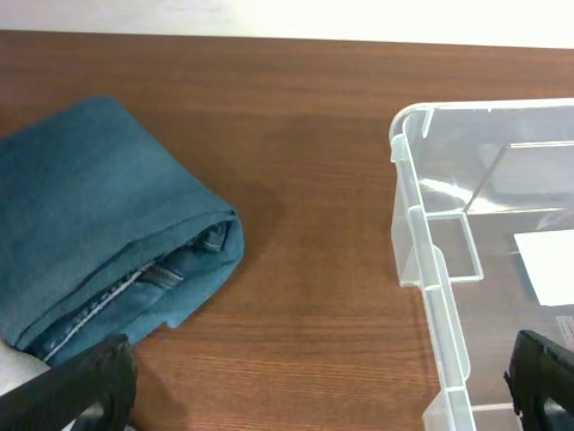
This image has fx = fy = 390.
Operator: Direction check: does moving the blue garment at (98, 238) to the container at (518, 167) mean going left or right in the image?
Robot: right
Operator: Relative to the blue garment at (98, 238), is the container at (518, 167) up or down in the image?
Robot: up
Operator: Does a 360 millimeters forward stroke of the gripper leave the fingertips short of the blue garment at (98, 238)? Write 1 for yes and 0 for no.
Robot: 0
